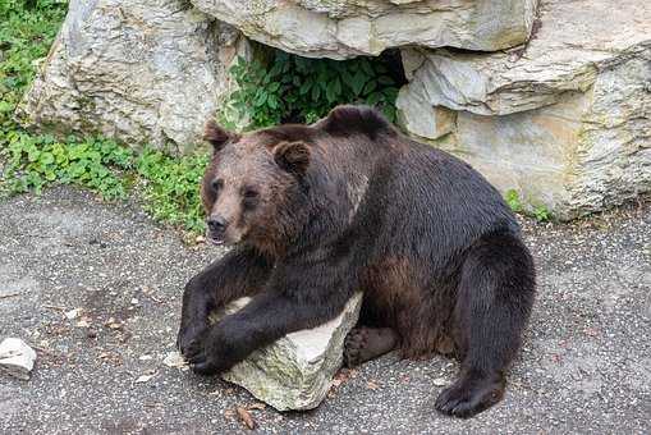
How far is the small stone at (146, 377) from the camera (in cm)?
1163.3
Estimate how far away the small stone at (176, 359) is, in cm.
1189.8
